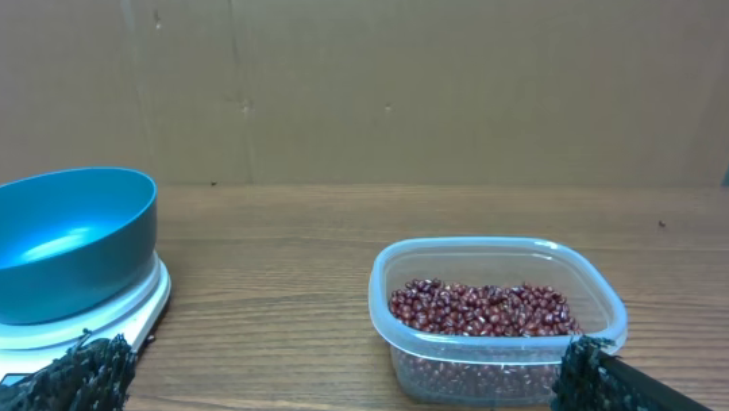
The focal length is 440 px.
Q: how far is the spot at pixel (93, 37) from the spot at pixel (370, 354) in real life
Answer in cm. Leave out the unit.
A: 53.3
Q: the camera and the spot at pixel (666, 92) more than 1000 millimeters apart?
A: no
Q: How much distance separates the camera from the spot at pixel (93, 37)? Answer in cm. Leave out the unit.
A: 55.2
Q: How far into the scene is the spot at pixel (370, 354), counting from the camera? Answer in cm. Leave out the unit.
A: 34.2
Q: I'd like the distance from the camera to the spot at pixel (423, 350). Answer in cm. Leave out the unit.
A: 25.5
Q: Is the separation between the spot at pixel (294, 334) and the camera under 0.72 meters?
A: yes
